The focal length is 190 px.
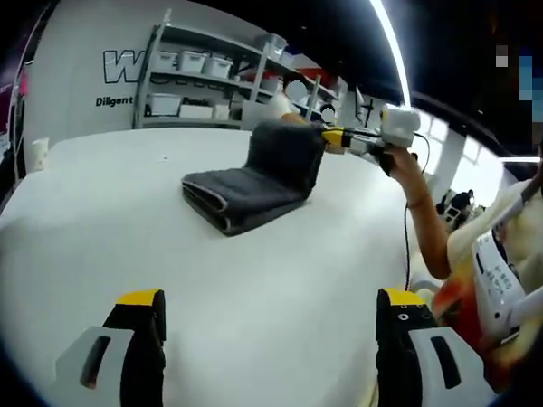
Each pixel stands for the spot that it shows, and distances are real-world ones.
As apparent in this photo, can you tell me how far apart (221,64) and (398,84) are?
4.48 m

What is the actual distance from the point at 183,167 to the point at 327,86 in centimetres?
540.0

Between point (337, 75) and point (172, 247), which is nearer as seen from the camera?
point (172, 247)

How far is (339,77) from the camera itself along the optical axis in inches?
173.27

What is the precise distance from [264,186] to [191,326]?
26.6cm

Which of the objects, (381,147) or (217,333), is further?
(381,147)

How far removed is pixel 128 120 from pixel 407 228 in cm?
287.8

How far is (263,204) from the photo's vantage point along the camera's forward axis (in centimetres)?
29.5

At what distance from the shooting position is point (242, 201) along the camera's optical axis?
0.874 ft

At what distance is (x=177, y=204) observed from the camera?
28.6 centimetres

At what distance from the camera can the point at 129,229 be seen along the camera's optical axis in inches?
8.01

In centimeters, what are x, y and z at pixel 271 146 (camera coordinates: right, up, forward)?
(-0.1, 12.4, 40.7)

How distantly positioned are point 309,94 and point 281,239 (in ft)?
13.59

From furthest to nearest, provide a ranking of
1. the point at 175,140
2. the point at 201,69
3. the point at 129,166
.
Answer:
the point at 201,69 > the point at 175,140 > the point at 129,166

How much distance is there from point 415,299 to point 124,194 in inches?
15.64

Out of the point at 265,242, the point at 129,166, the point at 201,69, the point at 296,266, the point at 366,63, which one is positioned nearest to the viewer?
the point at 296,266

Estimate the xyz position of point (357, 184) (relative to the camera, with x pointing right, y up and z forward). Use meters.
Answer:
(0.333, 0.074, 0.694)

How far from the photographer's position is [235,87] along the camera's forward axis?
9.001 feet

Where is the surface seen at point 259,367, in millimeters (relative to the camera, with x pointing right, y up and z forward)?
(-9, -127, 108)

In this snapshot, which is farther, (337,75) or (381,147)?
(337,75)

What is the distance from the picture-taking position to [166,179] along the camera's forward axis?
1.174 ft

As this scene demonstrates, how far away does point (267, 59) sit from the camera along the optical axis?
2313 mm

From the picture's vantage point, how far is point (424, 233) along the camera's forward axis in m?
0.29
